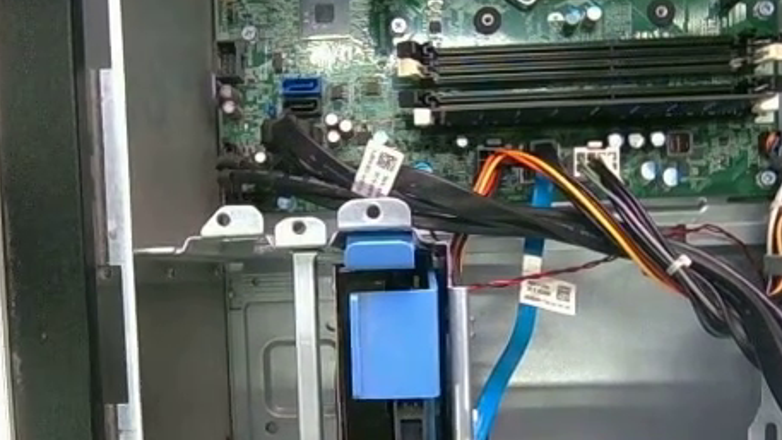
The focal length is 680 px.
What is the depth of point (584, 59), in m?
0.290
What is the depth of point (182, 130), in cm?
24.5
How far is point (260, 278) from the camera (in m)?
0.320
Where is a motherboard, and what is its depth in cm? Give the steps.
Location: (450, 23)
Endpoints: (216, 40), (779, 40)
Apparent span = 779 - 216 = 563 px
Actual span ≈ 23.9 cm
Distance from the camera = focal length * actual span / apparent span = 680 * 23.9 / 563 = 28.9 cm
